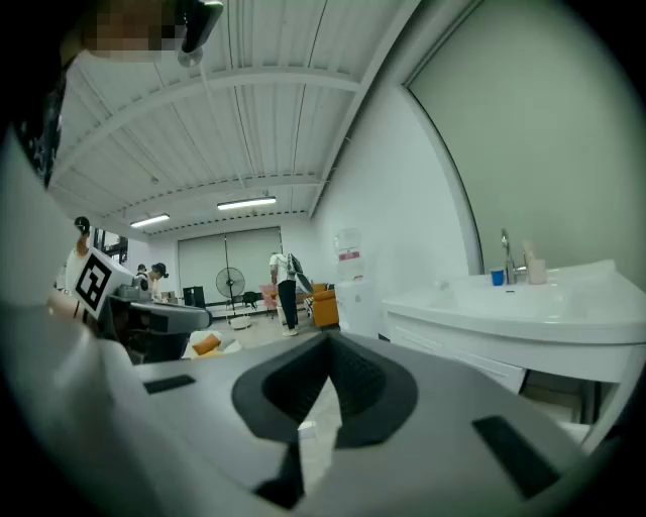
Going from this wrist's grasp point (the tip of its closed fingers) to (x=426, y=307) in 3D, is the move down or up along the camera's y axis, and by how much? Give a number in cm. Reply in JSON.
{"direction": "down", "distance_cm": 15.4}

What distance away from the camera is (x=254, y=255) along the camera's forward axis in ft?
13.99

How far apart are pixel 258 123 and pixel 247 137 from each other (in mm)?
291

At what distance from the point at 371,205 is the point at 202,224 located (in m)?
4.88

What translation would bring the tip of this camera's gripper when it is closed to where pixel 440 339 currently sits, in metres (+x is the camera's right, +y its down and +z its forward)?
(0.437, 0.259, 0.339)

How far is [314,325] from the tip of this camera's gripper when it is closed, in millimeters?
2926

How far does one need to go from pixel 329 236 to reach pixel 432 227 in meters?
2.45

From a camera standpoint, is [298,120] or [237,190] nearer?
[298,120]

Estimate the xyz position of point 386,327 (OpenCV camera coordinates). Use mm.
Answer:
(696, 816, 1578)

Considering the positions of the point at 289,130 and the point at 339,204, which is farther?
the point at 339,204

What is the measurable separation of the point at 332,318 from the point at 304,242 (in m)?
2.73

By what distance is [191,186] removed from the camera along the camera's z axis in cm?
225.5

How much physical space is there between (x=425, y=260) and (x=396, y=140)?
42.13 inches

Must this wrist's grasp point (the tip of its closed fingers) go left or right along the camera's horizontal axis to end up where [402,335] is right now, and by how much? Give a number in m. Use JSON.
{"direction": "right", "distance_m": 0.392}

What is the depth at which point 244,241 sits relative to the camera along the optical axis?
4.22 meters

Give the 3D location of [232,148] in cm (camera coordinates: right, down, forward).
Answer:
(-137.7, -160.1, 179.2)

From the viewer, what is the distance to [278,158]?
224.0 cm

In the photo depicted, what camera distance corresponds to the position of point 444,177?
2.482 ft

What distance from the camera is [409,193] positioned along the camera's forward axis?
1094 millimetres

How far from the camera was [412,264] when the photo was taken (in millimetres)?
1157

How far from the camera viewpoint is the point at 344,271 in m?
1.38

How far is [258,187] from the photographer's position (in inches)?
103.64

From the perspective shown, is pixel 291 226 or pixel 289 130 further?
pixel 291 226

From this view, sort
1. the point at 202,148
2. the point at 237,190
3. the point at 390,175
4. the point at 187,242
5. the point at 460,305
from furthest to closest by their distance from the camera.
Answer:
the point at 187,242 → the point at 237,190 → the point at 202,148 → the point at 390,175 → the point at 460,305

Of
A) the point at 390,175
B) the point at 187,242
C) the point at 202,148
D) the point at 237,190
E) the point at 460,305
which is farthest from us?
the point at 187,242

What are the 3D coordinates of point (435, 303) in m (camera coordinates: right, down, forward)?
(0.477, 0.204, 0.559)

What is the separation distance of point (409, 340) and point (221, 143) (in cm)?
292.5
